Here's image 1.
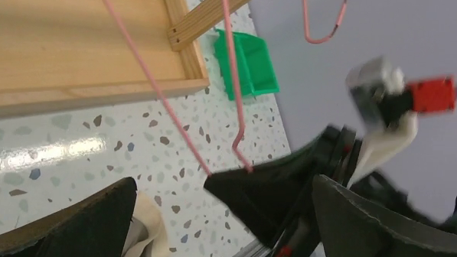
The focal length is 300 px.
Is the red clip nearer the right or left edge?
right
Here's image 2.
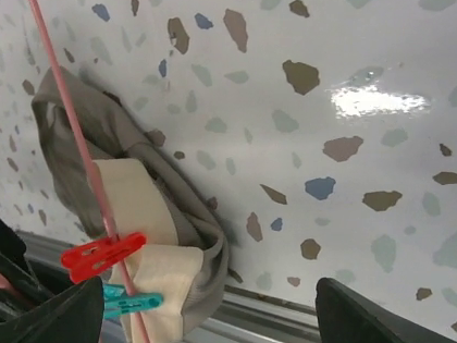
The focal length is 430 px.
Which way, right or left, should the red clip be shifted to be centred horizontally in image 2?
right
